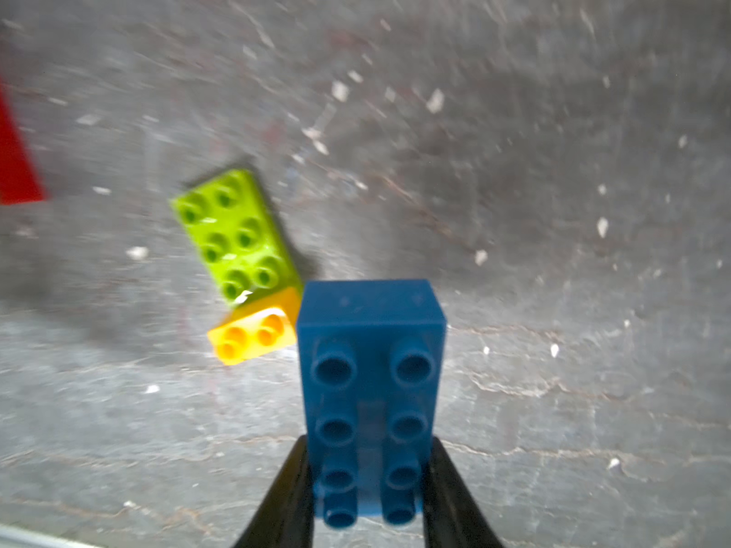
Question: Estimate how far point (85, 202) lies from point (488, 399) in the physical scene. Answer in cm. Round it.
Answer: Roughly 21 cm in a straight line.

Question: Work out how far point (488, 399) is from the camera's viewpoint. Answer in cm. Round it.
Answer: I'd say 16 cm.

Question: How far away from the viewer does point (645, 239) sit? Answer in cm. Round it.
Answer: I'd say 13 cm.

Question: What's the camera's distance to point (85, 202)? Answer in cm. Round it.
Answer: Depth: 14 cm.

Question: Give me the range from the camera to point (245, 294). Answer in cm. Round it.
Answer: Point (245, 294) sits about 14 cm away.

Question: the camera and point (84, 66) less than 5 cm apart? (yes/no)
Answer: no

